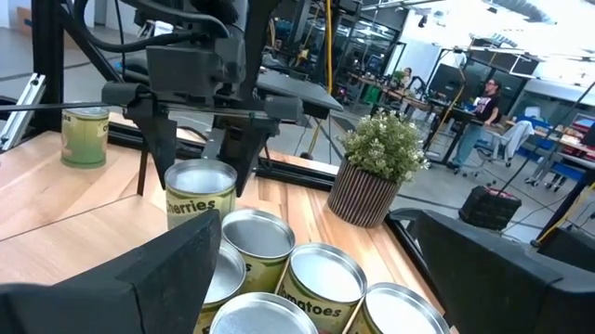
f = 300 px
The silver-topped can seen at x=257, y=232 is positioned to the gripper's left.
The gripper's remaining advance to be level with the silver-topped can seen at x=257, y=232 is fourteen centimetres.
